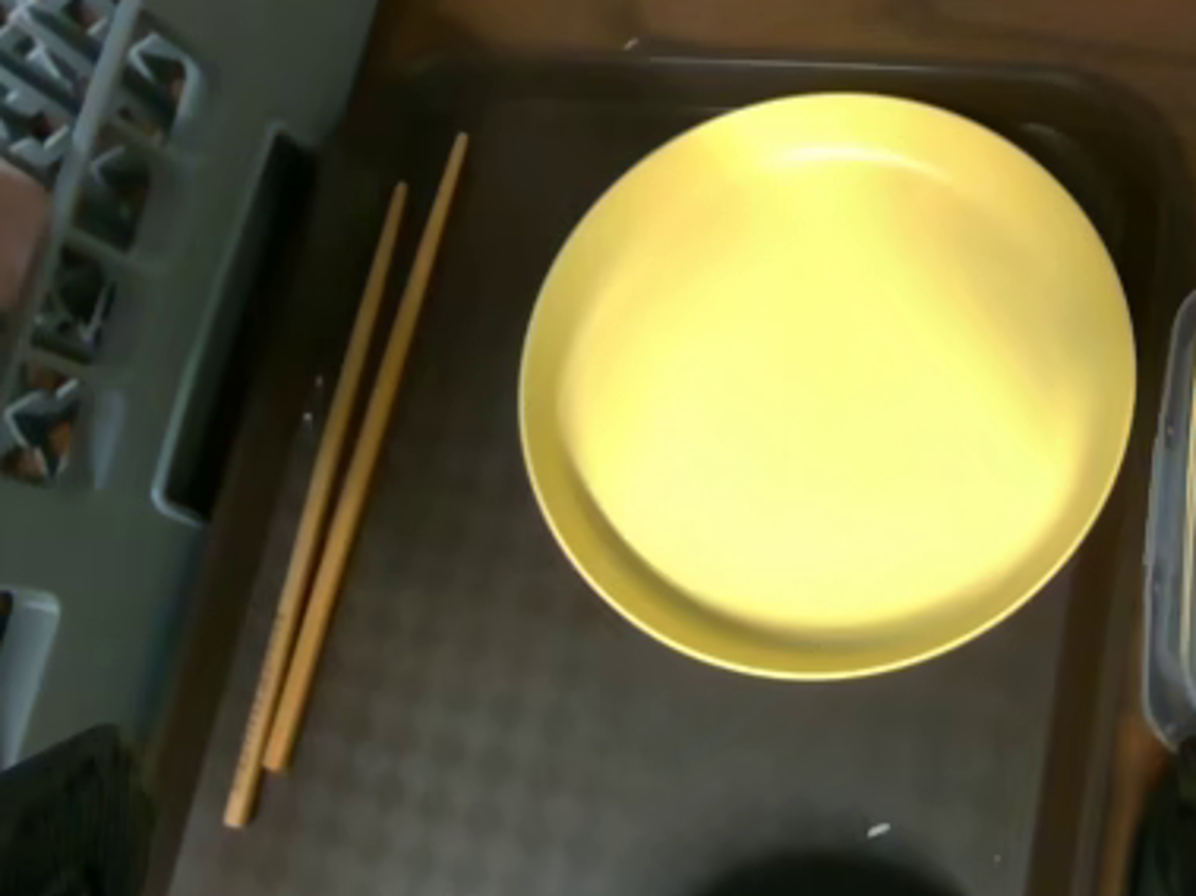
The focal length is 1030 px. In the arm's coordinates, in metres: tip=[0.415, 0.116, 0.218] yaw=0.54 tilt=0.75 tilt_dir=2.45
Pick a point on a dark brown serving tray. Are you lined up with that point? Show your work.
Dark brown serving tray: pixel (541, 780)
Spot straight below the gripper: (865, 766)
Error right in the picture ≈ -0.101 m
Error up in the picture ≈ -0.006 m
Picture right, in the arm's axes = (cos(yaw), sin(yaw)) = (cos(0.54), sin(0.54)) = (0.858, 0.514)
Picture up, in the arm's axes = (-sin(yaw), cos(yaw)) = (-0.514, 0.858)
Move = error right · picture right + error up · picture up = -0.101 · (0.858, 0.514) + (-0.006) · (-0.514, 0.858) = (-0.084, -0.057) m
New position = tip + move = (0.415, 0.116) + (-0.084, -0.057) = (0.331, 0.059) m
Length of the move = √((-0.084)² + (-0.057)²) = 0.102 m
Lined up (within 0.02 m)? 0.102 ≥ 0.02, so no
